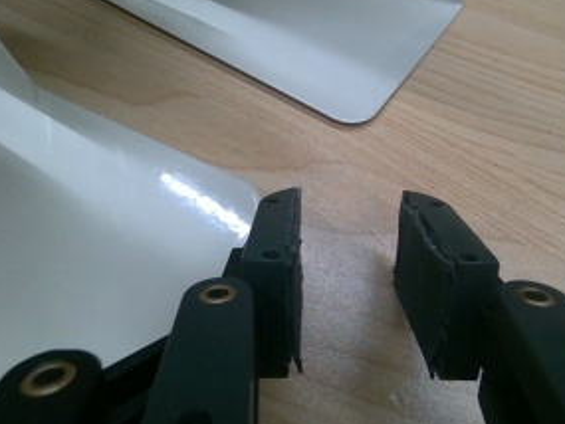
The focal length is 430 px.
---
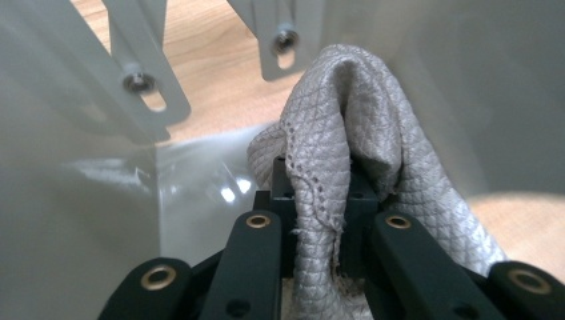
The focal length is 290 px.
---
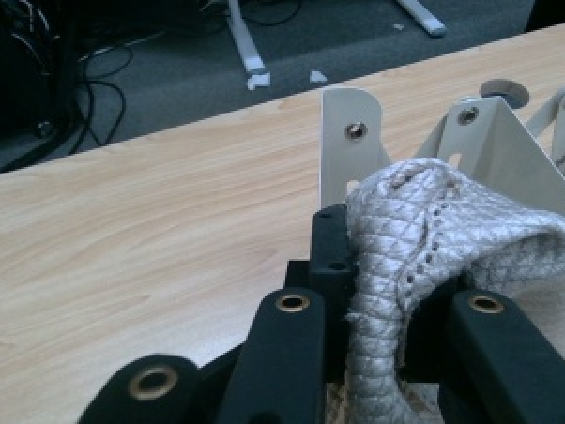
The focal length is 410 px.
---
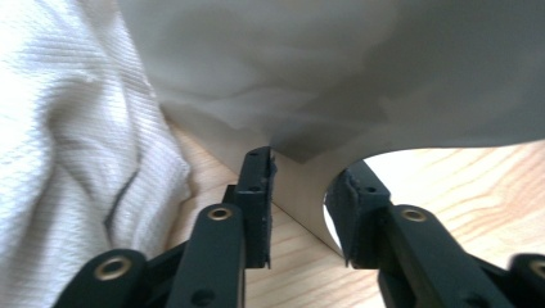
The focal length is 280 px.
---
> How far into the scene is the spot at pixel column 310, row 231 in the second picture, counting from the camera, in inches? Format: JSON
{"value_in": 3.0}
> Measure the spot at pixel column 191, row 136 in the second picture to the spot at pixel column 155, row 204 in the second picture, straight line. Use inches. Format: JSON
{"value_in": 1.3}
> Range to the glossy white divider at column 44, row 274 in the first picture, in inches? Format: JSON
{"value_in": 4.4}
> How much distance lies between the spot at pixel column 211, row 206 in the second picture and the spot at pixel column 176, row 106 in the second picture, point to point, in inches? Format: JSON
{"value_in": 2.1}
